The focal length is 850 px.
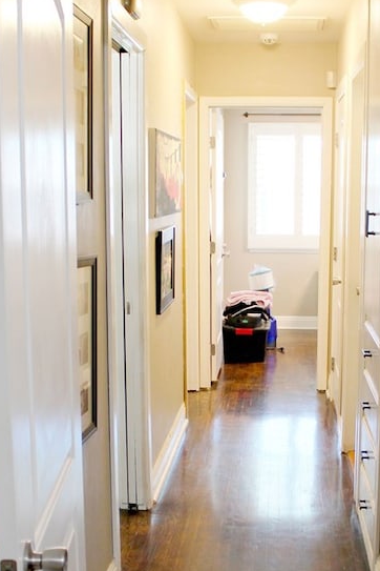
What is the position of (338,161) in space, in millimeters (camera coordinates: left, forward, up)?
(-1017, 5907, 843)

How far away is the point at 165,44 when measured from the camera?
4.57m

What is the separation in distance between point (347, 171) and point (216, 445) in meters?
1.75

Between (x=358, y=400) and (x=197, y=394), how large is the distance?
2.39m

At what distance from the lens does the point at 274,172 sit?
8992mm

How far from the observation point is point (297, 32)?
5.77m

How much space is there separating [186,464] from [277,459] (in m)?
0.51

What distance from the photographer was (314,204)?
8946 mm

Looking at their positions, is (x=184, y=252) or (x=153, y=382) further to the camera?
(x=184, y=252)

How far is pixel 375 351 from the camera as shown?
3214 millimetres

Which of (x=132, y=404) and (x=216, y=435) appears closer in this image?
(x=132, y=404)

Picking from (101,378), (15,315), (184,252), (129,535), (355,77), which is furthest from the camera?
(184,252)

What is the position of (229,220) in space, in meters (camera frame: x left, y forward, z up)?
(-0.41, 8.99, 0.67)

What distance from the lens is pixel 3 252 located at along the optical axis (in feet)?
3.81

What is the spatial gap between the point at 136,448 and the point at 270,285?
474 cm

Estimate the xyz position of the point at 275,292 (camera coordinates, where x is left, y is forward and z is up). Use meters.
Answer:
(-0.90, 8.99, -0.08)

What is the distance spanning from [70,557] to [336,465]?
9.64 feet

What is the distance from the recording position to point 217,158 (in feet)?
22.5

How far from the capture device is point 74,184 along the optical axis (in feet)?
6.15

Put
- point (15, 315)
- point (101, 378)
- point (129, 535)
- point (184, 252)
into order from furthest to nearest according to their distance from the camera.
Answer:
point (184, 252)
point (129, 535)
point (101, 378)
point (15, 315)

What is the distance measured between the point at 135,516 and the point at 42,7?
9.01ft

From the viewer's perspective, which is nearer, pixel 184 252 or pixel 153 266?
pixel 153 266

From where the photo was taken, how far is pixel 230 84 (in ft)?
20.3
